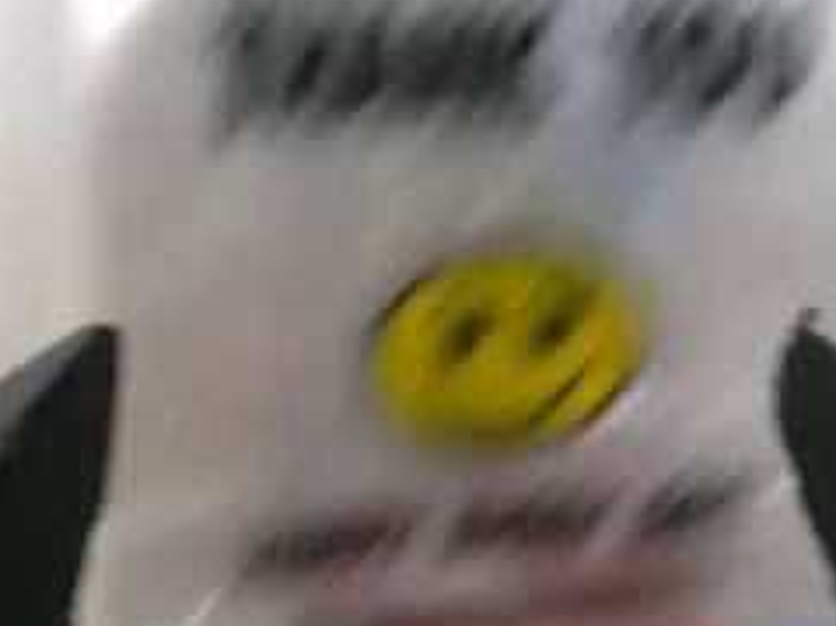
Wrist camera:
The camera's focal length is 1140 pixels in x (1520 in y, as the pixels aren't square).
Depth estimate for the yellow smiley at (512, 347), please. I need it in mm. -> 449
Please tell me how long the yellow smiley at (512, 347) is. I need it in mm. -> 112
